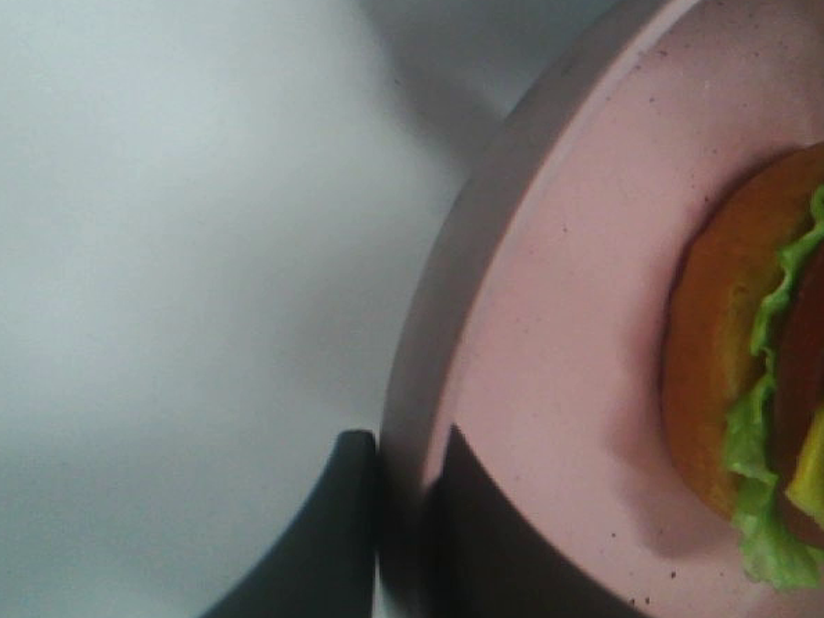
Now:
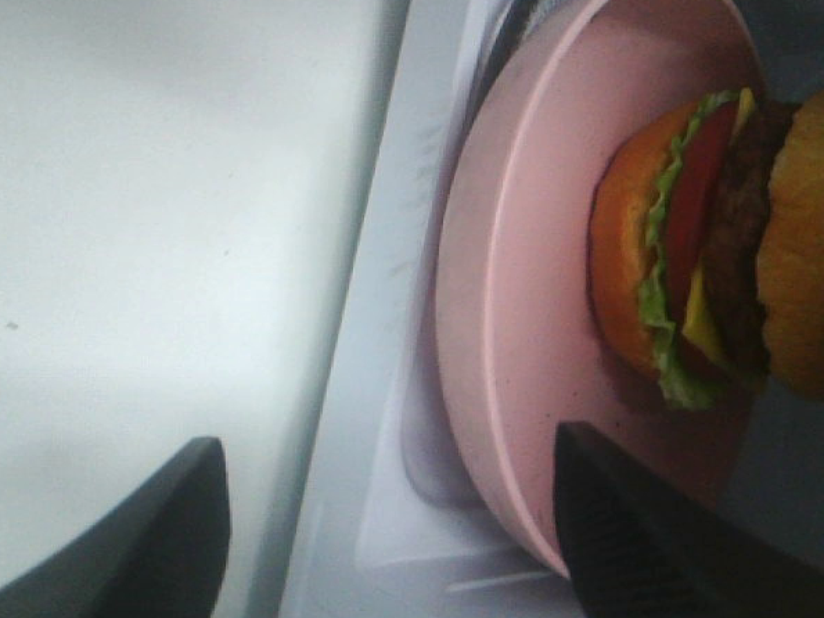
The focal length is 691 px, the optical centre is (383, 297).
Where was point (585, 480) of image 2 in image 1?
on the gripper
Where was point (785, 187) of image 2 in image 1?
out of view
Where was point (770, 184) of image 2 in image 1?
out of view
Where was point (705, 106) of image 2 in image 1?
out of view
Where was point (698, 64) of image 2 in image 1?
out of view
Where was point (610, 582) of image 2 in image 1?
on the gripper
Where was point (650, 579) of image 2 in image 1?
on the gripper
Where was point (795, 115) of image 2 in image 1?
out of view
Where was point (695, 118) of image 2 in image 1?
out of view
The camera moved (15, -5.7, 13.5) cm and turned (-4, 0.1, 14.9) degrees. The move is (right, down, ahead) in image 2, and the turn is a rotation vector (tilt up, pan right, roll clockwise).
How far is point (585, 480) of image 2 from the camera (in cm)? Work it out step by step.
In image 1: it moves with the camera, so can't triangulate
Estimated depth ≈ 10.3 cm
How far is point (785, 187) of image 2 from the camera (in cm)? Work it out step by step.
In image 1: out of view, so can't triangulate
Estimated depth ≈ 22.0 cm
